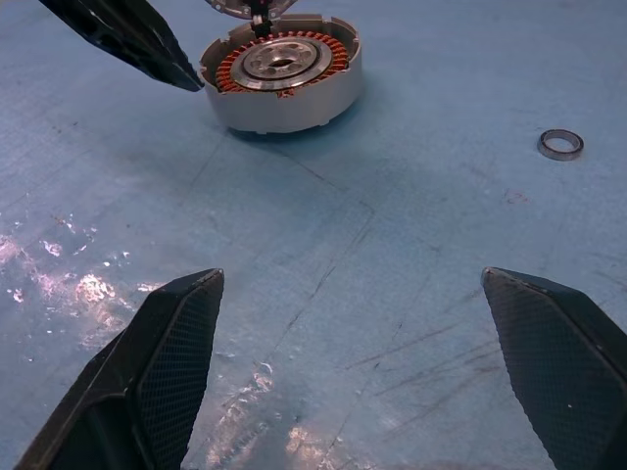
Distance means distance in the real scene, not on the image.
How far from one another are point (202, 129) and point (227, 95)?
4.3 cm

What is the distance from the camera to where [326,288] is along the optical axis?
0.544 feet

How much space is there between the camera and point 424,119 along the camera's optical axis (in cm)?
22.3

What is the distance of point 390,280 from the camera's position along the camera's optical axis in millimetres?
164

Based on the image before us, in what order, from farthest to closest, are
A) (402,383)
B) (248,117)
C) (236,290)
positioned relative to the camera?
(248,117) > (236,290) > (402,383)

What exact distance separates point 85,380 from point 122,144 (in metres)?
0.218

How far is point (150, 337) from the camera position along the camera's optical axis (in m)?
0.068

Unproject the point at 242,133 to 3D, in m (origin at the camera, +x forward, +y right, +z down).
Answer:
(0.238, -0.041, -0.063)

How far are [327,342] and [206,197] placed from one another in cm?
10.5

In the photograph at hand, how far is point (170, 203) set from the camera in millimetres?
208

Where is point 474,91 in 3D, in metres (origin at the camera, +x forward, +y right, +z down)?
(0.231, 0.099, -0.087)

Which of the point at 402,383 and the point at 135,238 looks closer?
the point at 402,383

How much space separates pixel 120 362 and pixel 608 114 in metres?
0.251

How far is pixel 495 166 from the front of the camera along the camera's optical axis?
196mm

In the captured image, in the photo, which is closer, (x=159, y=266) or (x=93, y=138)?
(x=159, y=266)

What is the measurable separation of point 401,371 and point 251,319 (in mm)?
63

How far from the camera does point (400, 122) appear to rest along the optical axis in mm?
225

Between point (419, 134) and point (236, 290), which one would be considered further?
point (419, 134)

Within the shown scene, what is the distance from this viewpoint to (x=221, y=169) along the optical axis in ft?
0.722

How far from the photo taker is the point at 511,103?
0.220 metres

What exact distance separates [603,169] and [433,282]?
10.4 centimetres

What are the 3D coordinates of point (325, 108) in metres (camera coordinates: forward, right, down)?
(0.216, 0.009, -0.072)

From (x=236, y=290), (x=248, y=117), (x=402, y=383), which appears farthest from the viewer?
(x=248, y=117)
